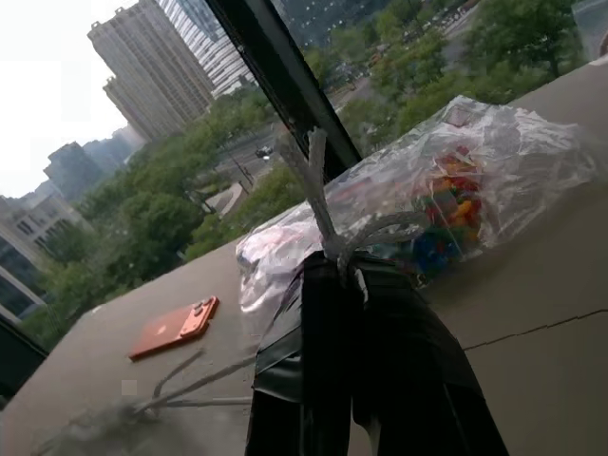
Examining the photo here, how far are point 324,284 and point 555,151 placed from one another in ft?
1.050

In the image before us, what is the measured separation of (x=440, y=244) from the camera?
0.326 metres

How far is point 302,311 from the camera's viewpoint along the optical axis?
6.7 centimetres

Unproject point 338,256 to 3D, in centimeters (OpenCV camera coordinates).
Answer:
(0.9, 0.6, 8.7)

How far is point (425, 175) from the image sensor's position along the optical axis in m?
0.320

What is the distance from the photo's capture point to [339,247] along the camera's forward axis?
91 mm

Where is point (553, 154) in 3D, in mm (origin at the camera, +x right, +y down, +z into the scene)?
(208, -62, 308)

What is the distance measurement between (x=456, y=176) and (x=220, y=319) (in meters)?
0.346

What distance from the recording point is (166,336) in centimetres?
54.3

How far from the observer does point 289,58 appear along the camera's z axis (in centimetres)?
79.1

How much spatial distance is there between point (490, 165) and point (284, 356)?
312 mm

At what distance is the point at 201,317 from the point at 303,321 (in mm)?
492

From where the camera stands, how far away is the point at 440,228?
32.0 centimetres

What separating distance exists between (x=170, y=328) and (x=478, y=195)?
455 millimetres

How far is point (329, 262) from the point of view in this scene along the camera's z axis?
0.086m

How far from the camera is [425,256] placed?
1.089 ft

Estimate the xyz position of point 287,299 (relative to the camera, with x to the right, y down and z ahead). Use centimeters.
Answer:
(-0.2, 1.4, 7.3)
